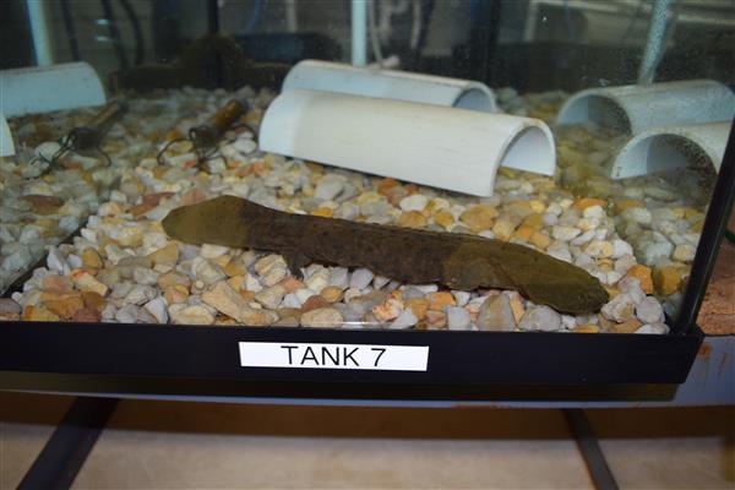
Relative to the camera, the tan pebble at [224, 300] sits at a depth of 71.4 cm.
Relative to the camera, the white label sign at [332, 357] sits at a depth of 69.0 cm.
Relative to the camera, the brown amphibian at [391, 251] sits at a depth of 74.3 cm.
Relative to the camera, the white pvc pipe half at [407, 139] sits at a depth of 92.5 cm.
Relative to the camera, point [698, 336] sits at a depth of 69.2 cm.
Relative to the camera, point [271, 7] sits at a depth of 109.8 cm.
